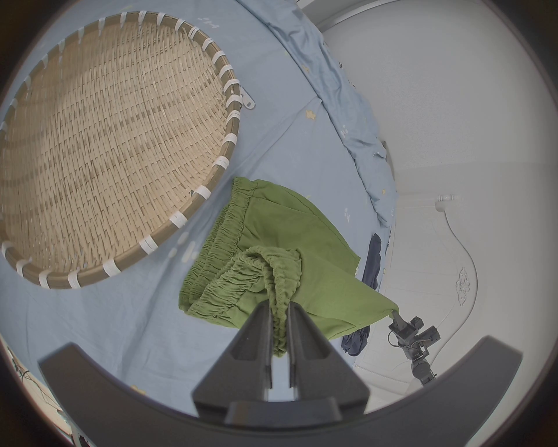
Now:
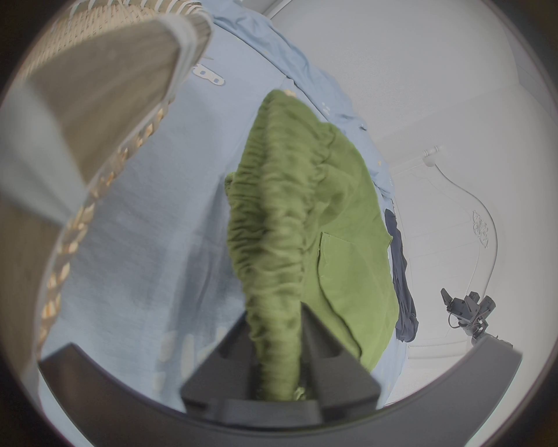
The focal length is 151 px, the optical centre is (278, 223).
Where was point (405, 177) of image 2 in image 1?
[411, 213]
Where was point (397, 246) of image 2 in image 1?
[372, 268]
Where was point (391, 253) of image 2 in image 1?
[363, 272]
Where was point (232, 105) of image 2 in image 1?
[254, 128]
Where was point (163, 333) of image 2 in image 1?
[182, 235]
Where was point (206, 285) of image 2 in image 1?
[208, 223]
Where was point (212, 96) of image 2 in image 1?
[242, 119]
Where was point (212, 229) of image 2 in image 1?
[220, 200]
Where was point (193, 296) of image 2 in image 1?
[201, 225]
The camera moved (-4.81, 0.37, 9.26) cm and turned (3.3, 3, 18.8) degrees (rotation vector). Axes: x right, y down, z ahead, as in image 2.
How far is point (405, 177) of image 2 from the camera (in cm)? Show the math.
Same point in image 1: (411, 213)
Lens distortion: too large to triangulate
Depth by eye ≈ 93.6 cm
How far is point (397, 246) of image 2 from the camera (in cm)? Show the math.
Same point in image 1: (372, 268)
Lens distortion: too large to triangulate
Depth by eye ≈ 50.7 cm
